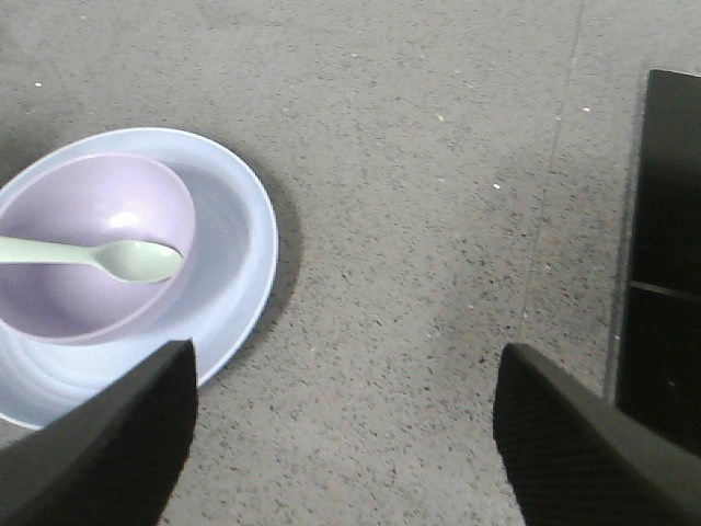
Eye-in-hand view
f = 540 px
Looking at the bowl located at (x=103, y=197), you'd find the gripper off to the right in this shot.
Along the image's vertical axis, the plate located at (x=47, y=380) is displaced from the bowl located at (x=103, y=197) in this direction: down.
Sideways direction for the plate located at (x=47, y=380) to reach alignment with the gripper, in image terms: right.
